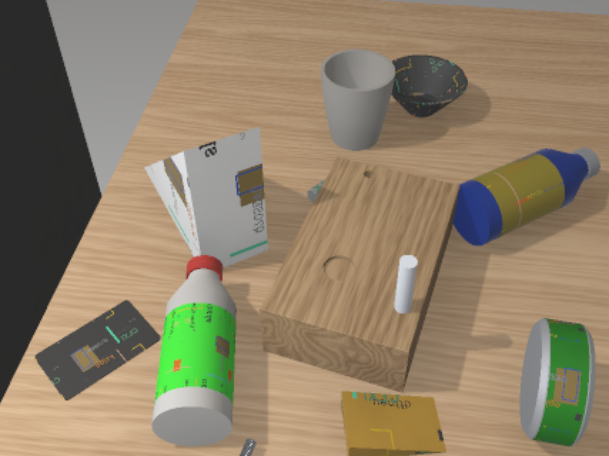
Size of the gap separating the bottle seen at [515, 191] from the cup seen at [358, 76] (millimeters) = 116mm
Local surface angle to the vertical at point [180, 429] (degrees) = 0 degrees
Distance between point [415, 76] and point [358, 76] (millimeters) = 89mm
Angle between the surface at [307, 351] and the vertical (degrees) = 0 degrees
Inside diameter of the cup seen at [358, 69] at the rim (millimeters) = 67mm
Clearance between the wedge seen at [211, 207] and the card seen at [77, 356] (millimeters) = 64mm
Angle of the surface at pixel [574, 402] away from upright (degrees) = 40 degrees
